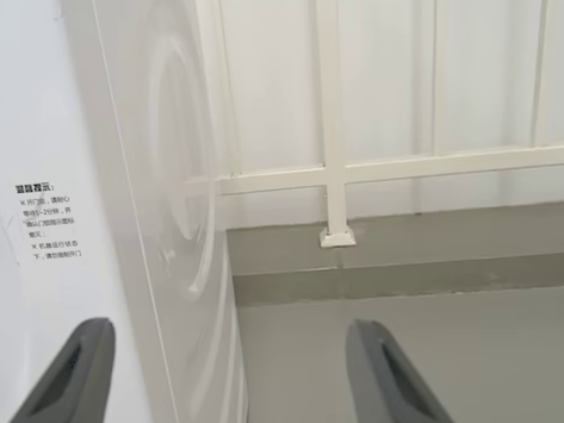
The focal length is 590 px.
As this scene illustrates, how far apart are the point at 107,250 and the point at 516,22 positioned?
3.688 feet

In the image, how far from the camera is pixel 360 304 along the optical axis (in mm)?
1168

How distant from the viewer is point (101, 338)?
94 millimetres

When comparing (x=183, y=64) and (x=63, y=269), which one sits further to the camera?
(x=183, y=64)

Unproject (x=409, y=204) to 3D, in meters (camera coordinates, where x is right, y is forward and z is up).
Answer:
(0.283, 1.397, 0.014)

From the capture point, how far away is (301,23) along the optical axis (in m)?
1.253

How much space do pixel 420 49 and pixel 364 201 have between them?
13.41 inches

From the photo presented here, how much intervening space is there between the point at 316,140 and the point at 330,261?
277mm

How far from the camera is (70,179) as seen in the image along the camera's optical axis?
308 mm

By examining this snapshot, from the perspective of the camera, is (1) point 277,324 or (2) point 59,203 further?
(1) point 277,324

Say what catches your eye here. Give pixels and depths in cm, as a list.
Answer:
- white railing (526,155): 126.6 cm

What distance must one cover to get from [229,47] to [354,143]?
335 mm

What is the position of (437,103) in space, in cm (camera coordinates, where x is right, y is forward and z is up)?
(30.1, 125.3, 21.3)

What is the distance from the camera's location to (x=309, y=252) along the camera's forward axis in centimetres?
126.7

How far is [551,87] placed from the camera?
1.261 meters

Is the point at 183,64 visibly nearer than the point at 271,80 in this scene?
Yes

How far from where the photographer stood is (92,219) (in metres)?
0.315

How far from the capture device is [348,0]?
1.241m
